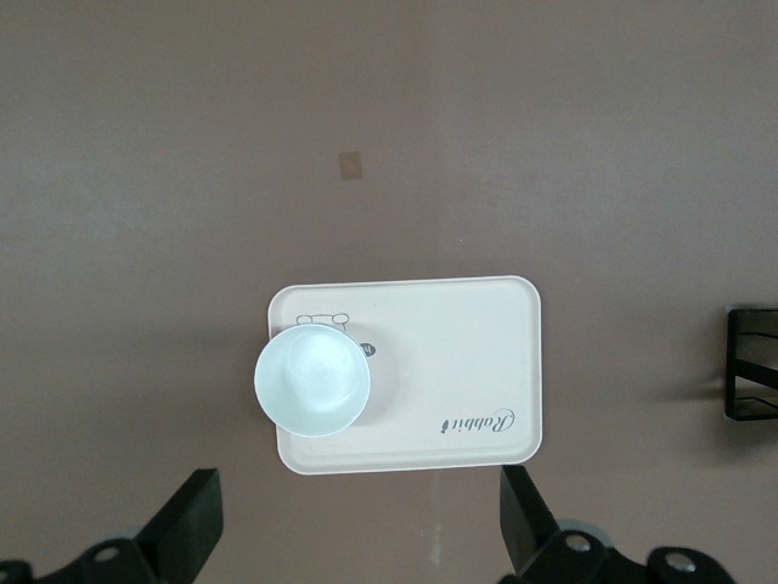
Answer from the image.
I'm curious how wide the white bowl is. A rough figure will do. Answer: About 120 mm, judging by the image.
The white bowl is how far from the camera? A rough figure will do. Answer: 526 mm from the camera.
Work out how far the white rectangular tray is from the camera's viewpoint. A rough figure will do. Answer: I'd say 543 mm.
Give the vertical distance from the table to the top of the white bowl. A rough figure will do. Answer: Its top is 46 mm up.
